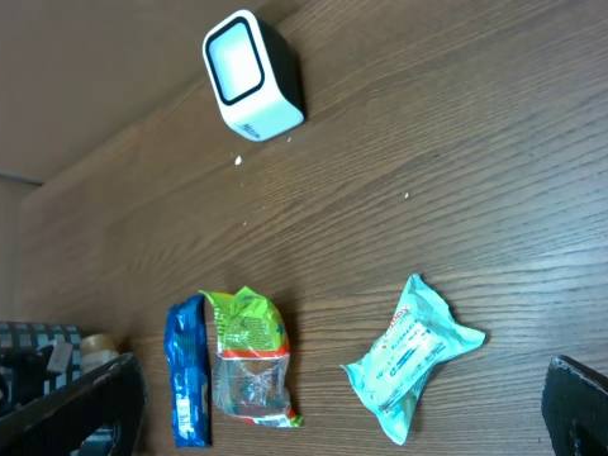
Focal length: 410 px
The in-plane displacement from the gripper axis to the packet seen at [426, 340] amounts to 68 mm right and 154 mm down.
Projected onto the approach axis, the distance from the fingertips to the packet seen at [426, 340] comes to 197 mm.
